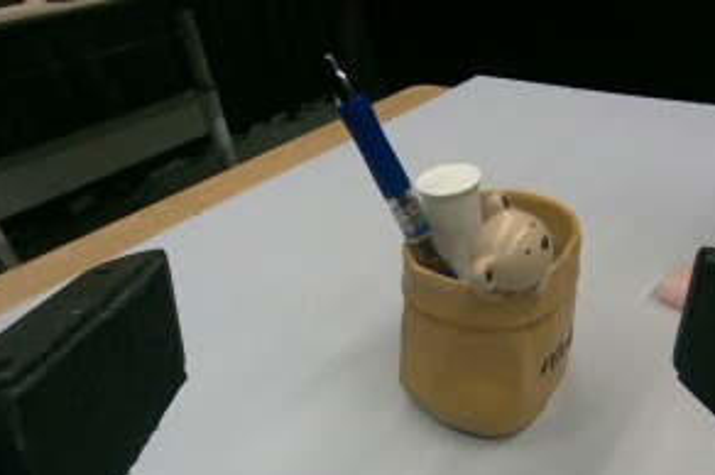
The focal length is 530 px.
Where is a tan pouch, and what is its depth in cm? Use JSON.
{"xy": [486, 348], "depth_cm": 20.1}
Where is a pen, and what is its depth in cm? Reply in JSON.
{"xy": [356, 104], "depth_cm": 18.5}
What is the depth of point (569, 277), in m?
0.205
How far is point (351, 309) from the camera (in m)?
0.310
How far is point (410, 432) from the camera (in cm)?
23.6
